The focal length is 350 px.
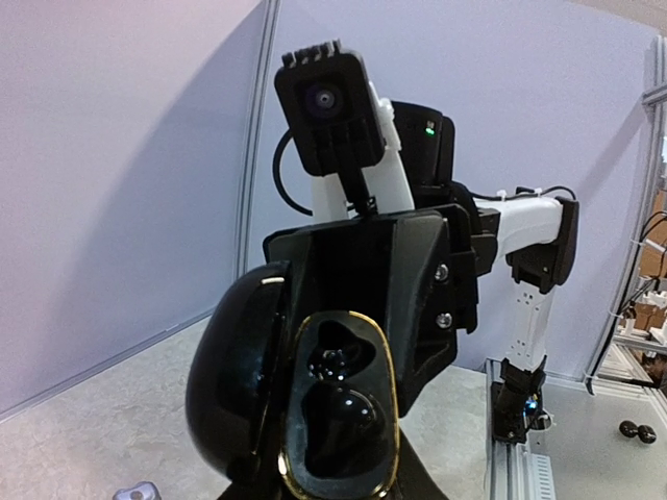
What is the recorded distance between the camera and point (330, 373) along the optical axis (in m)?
0.074

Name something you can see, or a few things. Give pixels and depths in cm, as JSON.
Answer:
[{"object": "black charging case", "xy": [301, 407], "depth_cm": 6.3}]

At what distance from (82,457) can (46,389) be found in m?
0.204

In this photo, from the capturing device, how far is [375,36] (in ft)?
2.554

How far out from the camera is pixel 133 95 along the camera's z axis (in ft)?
1.849

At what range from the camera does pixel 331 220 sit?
0.558 ft

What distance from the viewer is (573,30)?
592mm

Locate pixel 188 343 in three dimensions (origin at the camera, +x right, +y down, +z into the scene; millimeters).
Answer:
(-320, 220, 735)

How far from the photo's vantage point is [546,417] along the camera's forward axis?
0.586m

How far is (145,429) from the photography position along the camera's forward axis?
0.461 metres

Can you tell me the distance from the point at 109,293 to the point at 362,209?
2.113ft

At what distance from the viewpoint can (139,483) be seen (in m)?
0.337

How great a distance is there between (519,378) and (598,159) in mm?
521

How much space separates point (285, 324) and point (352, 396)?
2.2 cm

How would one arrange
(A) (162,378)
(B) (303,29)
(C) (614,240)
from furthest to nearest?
1. (B) (303,29)
2. (C) (614,240)
3. (A) (162,378)

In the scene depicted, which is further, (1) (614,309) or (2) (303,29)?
(2) (303,29)

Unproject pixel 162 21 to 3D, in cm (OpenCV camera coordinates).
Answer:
(-33.8, -45.0, 56.0)

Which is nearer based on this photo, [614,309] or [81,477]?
[81,477]
